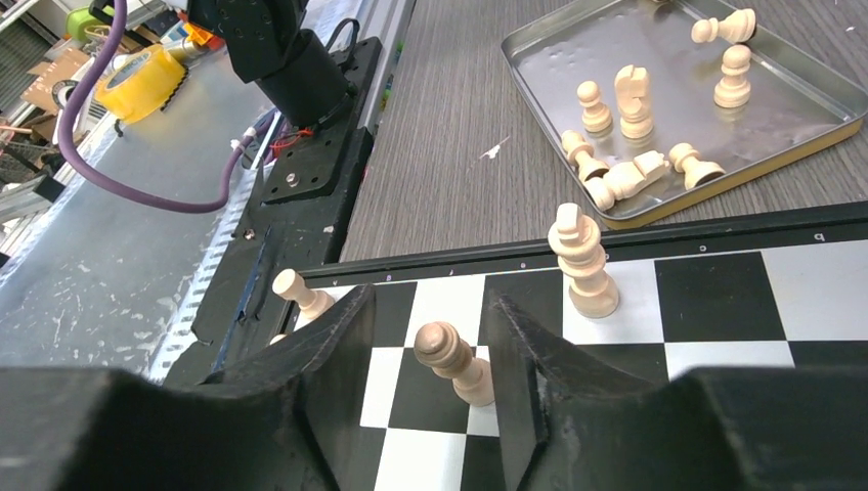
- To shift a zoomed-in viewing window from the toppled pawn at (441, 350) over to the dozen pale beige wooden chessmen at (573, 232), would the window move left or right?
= right
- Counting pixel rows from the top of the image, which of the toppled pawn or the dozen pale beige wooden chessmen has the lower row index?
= the dozen pale beige wooden chessmen
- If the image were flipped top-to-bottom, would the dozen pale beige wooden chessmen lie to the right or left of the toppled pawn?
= right
